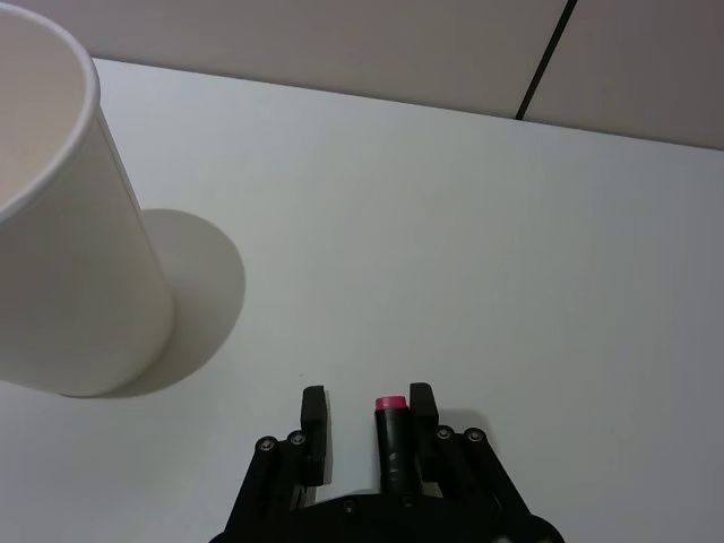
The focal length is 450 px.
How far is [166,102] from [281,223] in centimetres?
9.5

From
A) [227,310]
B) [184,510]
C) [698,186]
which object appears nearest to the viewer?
[184,510]

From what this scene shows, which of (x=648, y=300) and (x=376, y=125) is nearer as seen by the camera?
(x=648, y=300)

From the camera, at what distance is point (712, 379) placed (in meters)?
0.175

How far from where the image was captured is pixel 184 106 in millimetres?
223

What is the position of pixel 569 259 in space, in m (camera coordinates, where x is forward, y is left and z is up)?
(0.194, -0.092, 0.005)

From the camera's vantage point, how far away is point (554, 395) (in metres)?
0.170

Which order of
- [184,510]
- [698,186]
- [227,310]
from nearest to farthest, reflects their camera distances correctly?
[184,510], [227,310], [698,186]

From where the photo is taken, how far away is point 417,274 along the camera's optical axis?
18.8 cm

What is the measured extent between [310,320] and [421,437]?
64 millimetres

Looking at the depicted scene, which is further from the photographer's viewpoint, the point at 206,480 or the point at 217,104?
the point at 217,104

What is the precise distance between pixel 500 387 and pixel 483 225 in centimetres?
7.1

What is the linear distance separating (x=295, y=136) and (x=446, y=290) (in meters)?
0.105

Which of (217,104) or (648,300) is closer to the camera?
(648,300)

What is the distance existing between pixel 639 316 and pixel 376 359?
11.2 centimetres

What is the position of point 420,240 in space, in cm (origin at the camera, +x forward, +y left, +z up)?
(19.4, -2.7, 1.4)

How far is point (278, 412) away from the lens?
165 mm

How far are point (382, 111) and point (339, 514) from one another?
0.612ft

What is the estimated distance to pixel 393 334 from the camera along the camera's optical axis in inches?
7.01

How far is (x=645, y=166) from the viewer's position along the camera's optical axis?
215 mm

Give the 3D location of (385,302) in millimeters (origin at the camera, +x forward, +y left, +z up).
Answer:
(183, -11, -13)

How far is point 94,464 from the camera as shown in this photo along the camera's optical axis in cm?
15.5

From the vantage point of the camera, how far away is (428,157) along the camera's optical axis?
8.48 inches
